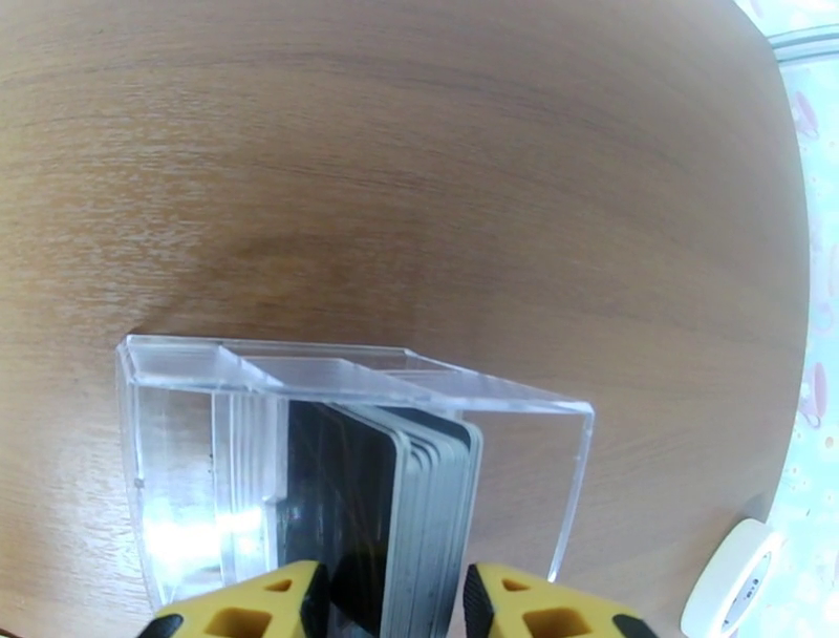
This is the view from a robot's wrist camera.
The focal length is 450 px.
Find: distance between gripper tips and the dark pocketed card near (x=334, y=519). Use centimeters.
roughly 2.2 cm
